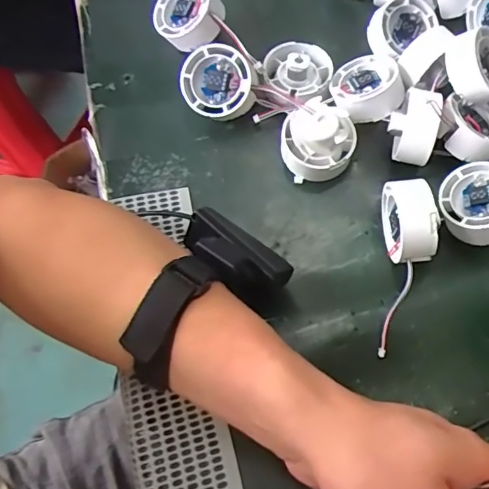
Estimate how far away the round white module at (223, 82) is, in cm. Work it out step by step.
Edges: (179, 82), (258, 82)
Physical size ~ 6.1 cm
Apparent size = 258 - 179 = 79 px
Focal length ~ 500 px
Depth = focal length * physical size / apparent size = 500 * 6.1 / 79 = 38.6 cm
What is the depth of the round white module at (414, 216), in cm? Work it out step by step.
Edges: (412, 179), (413, 263)
Physical size ~ 5.6 cm
Apparent size = sqrt((413 - 412)**2 + (263 - 179)**2) = 84 px
Depth = focal length * physical size / apparent size = 500 * 5.6 / 84 = 33.3 cm
